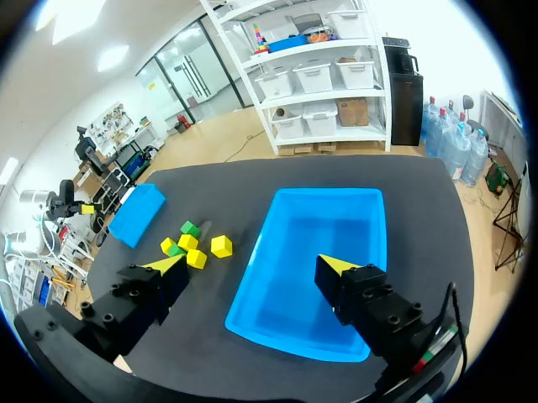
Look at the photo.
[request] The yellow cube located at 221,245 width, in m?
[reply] 0.040m
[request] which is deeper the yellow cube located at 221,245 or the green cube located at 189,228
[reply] The green cube
